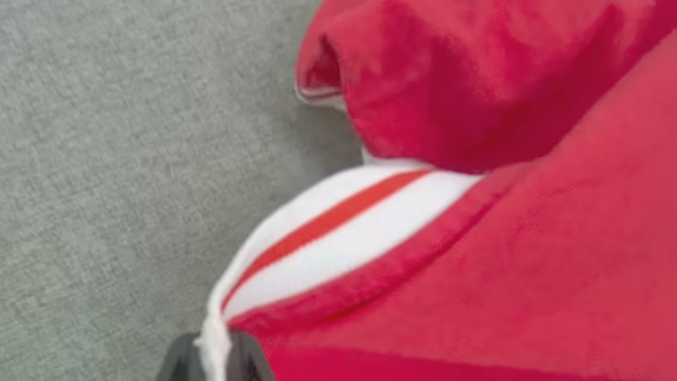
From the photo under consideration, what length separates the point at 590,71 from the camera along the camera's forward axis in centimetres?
17.1

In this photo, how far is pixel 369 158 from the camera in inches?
6.62

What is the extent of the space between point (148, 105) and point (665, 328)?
14.5cm

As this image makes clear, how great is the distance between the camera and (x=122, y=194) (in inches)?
5.74

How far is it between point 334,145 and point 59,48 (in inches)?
3.26

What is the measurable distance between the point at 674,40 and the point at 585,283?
6.4cm

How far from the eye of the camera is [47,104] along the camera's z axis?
151mm

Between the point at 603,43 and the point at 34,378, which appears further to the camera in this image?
the point at 603,43

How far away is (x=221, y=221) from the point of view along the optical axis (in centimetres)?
15.1

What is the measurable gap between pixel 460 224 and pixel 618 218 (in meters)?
0.040

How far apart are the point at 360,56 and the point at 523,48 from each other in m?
0.041

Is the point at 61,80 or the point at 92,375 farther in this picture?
the point at 61,80

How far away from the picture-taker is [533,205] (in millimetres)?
147

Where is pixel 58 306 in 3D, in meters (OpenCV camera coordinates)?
(-0.067, 0.027, 0.130)

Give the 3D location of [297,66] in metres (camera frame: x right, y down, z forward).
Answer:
(-0.012, -0.034, 0.169)

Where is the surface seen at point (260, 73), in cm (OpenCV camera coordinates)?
(-2.3, -3.4, 17.3)

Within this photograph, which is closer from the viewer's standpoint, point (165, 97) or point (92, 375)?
point (92, 375)

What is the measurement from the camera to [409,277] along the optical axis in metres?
0.137

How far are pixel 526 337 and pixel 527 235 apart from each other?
25 millimetres

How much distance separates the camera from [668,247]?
165mm

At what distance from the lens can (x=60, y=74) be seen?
15.6 centimetres
